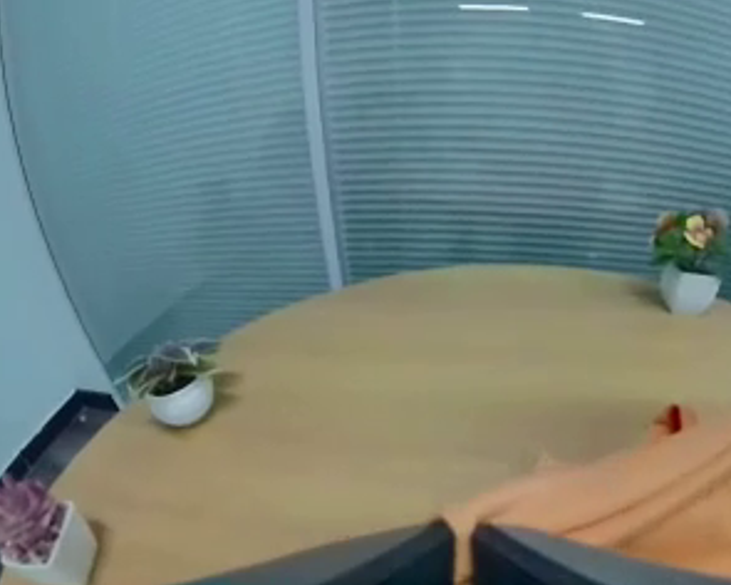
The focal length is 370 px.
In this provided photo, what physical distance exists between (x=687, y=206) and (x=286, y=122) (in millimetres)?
903

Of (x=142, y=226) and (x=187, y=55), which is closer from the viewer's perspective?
(x=187, y=55)

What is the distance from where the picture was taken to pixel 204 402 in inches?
13.38

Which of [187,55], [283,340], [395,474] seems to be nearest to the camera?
[395,474]

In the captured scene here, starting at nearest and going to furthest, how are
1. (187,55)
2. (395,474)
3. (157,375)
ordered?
(395,474)
(157,375)
(187,55)

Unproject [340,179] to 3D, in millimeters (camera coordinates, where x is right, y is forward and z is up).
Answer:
(-59, 847, 251)

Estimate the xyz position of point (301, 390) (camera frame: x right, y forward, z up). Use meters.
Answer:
(-0.066, 0.371, -0.096)

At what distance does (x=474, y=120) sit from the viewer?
28.01 inches

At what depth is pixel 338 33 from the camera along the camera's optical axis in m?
0.708

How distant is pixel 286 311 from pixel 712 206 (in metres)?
0.905

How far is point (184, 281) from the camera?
1083mm

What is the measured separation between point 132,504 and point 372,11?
33.26 inches

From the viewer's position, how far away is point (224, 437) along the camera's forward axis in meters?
0.324

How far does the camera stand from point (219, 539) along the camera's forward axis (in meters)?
0.233

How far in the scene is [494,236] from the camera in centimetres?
80.4

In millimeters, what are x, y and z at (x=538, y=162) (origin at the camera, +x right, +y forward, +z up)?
(346, 708, 282)

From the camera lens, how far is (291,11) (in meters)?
0.695

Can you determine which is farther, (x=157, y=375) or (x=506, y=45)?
(x=506, y=45)

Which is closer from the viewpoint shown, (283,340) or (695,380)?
(695,380)

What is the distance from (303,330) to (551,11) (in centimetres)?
72.1

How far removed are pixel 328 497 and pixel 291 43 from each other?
0.817 meters

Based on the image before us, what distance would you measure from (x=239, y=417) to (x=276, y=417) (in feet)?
0.122

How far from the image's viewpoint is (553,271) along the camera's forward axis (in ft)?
1.871
